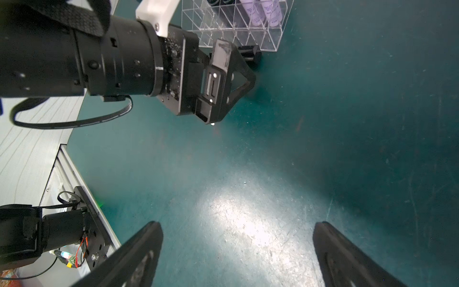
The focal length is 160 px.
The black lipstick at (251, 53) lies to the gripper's right.
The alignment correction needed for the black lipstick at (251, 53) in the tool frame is 2.0 centimetres right and 8.8 centimetres up.
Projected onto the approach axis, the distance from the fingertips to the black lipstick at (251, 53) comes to 17.0 centimetres.
